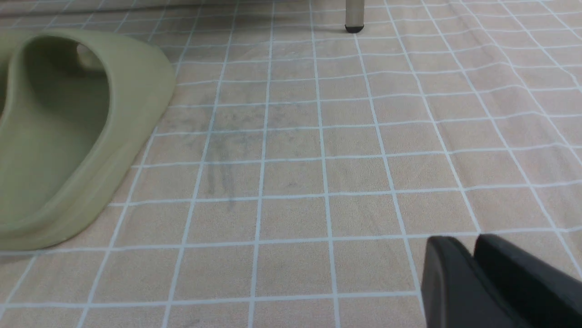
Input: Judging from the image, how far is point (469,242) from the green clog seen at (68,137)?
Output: about 31.2 centimeters
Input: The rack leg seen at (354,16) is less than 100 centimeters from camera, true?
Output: yes
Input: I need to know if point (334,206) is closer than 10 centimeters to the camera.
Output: no
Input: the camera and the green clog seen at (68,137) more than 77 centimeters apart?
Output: no
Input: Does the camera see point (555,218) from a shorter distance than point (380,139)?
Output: yes
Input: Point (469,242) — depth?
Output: about 26.4 centimeters
